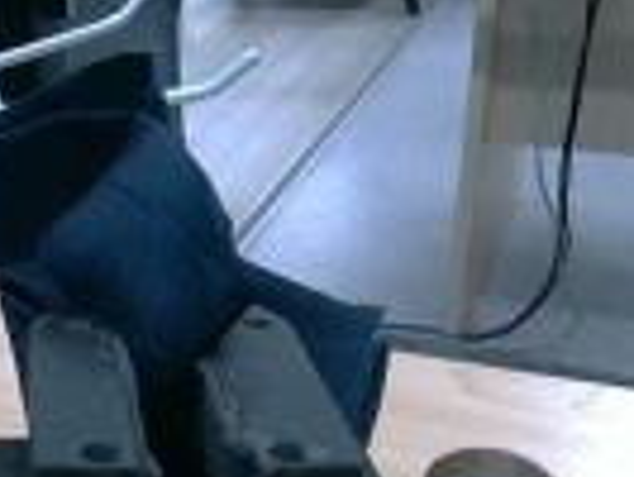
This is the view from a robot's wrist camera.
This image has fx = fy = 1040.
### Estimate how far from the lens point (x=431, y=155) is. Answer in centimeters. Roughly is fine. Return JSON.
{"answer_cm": 231}

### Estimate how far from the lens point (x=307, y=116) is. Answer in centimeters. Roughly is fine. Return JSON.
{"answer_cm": 253}

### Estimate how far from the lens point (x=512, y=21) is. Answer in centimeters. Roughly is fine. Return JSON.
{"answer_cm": 145}

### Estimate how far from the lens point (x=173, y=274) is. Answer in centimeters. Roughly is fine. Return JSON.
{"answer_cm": 10}

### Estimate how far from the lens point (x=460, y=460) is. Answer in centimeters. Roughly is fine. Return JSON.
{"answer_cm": 44}

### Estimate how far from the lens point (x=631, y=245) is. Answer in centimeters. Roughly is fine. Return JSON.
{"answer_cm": 194}

